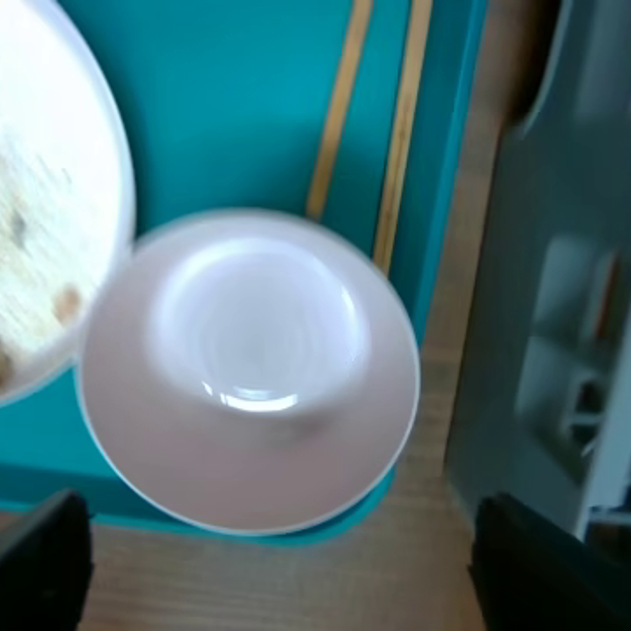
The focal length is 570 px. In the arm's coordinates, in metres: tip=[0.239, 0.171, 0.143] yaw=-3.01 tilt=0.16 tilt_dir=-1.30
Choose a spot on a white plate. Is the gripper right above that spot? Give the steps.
White plate: pixel (248, 370)
Where the gripper would land: (290, 308)
Offset right in the picture ≈ -0.018 m
Offset up in the picture ≈ -0.028 m
Picture right, in the arm's axes = (cos(yaw), sin(yaw)) = (cos(-3.01), sin(-3.01)) = (-0.991, -0.131)
Picture up, in the arm's axes = (-sin(yaw), cos(yaw)) = (0.131, -0.991)
Move = offset right · picture right + offset up · picture up = -0.018 · (-0.991, -0.131) + (-0.028) · (0.131, -0.991) = (0.014, 0.030) m
New position = tip + move = (0.239, 0.171) + (0.014, 0.030) = (0.253, 0.201) m
Length of the move = √(0.014² + 0.030²) = 0.033 m
Lined up (within 0.02 m)? 0.033 ≥ 0.02, so no
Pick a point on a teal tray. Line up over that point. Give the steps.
Teal tray: pixel (218, 63)
Where the gripper would land: (290, 308)
Offset right in the picture ≈ -0.028 m
Offset up in the picture ≈ 0.092 m
Picture right, in the arm's axes = (cos(yaw), sin(yaw)) = (cos(-3.01), sin(-3.01)) = (-0.991, -0.131)
Picture up, in the arm's axes = (-sin(yaw), cos(yaw)) = (0.131, -0.991)
Move = offset right · picture right + offset up · picture up = -0.028 · (-0.991, -0.131) + 0.092 · (0.131, -0.991) = (0.040, -0.088) m
New position = tip + move = (0.239, 0.171) + (0.040, -0.088) = (0.279, 0.083) m
Length of the move = √(0.040² + (-0.088)²) = 0.097 m
Lined up before the move (within 0.02 m)? 0.097 ≥ 0.02, so no
